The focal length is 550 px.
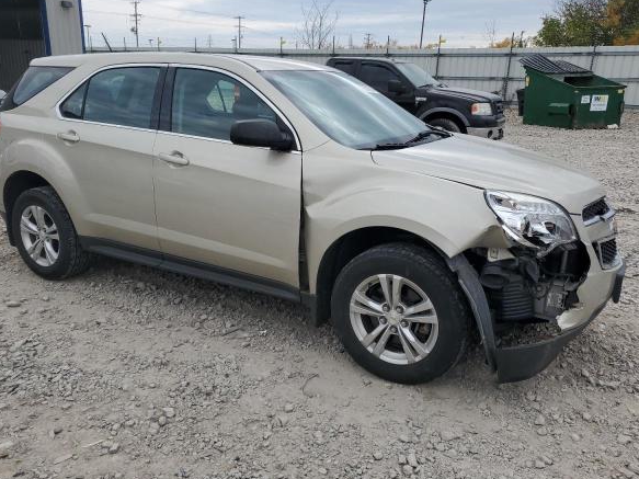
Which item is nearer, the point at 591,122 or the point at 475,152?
the point at 475,152

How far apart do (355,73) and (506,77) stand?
12406mm

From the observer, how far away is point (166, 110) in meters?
3.67

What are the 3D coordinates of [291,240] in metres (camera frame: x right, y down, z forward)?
(-0.17, 0.01, 3.20)

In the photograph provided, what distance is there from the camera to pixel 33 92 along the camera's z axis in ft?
14.1

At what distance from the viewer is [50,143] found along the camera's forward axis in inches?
161

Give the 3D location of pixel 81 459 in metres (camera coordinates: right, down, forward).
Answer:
(-1.09, 1.01, 2.52)

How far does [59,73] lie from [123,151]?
1.08 metres

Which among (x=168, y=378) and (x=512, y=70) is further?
(x=512, y=70)

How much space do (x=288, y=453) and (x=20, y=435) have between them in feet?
4.30

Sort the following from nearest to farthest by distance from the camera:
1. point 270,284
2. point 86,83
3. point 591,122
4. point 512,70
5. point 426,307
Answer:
1. point 426,307
2. point 270,284
3. point 86,83
4. point 591,122
5. point 512,70

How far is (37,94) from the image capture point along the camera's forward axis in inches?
168

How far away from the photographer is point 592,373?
3.30 m

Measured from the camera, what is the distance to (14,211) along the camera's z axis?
14.5 feet

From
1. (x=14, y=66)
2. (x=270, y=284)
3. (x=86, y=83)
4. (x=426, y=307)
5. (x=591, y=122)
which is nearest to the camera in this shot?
(x=426, y=307)

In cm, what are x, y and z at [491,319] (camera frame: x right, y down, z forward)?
(86, 40, 279)

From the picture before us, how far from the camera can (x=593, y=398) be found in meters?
3.08

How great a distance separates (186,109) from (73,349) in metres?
1.70

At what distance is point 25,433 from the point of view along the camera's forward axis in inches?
105

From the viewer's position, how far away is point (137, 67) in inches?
152

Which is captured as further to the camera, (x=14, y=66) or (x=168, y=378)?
(x=14, y=66)

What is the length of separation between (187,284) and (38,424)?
1.80 meters

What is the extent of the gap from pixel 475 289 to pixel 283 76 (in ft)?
6.08
